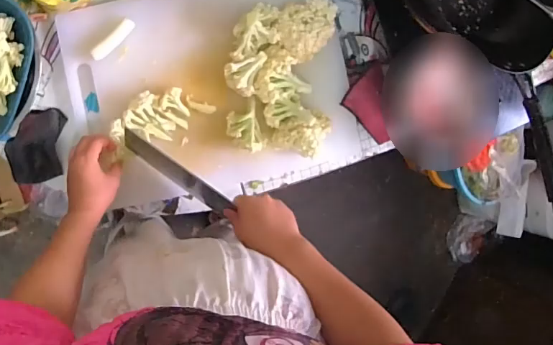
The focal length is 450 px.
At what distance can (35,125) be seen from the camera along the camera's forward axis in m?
0.60

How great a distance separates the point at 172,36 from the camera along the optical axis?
0.63m

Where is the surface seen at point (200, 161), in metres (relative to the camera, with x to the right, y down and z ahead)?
(-0.114, -0.017, 0.660)

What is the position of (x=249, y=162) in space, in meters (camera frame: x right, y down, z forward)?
(-0.043, -0.016, 0.689)

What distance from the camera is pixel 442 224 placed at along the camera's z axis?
162.8 centimetres

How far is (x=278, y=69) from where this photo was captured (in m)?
0.64

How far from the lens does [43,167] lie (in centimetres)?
59.9

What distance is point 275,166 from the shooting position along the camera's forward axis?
0.72 meters

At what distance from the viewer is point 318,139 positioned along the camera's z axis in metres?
0.66

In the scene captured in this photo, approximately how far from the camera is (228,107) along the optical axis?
665mm

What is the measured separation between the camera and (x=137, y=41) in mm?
618

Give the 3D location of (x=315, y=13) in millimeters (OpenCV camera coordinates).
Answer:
(69, -232, 638)
